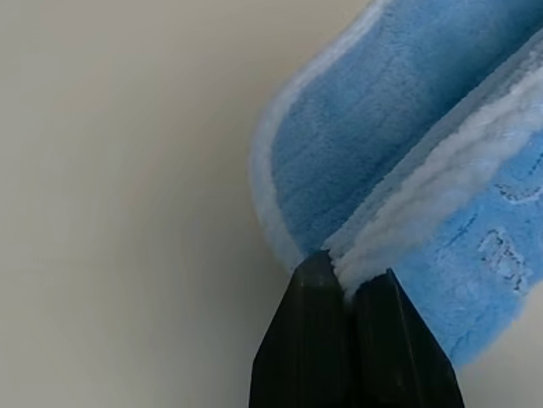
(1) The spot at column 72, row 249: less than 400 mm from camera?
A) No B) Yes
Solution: B)
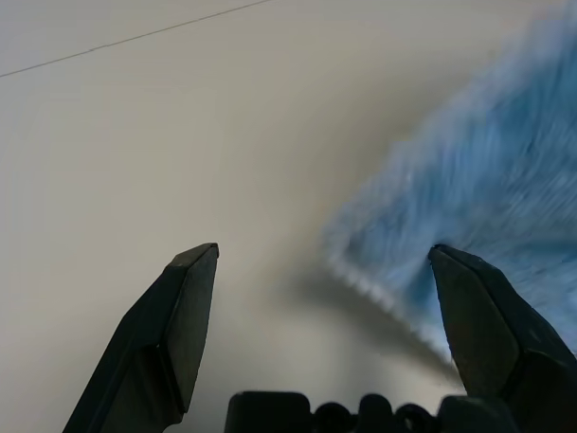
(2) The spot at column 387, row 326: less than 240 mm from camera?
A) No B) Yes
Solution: B)
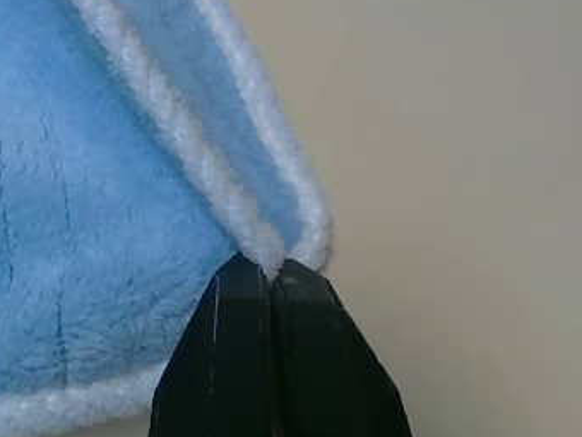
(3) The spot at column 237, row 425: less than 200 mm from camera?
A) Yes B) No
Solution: A)
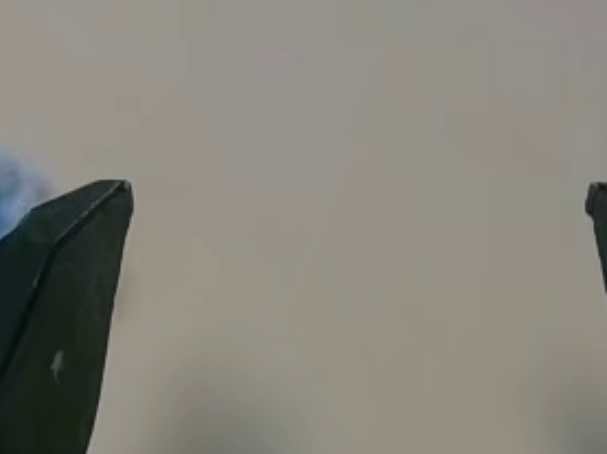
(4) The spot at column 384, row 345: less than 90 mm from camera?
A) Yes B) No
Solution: B)
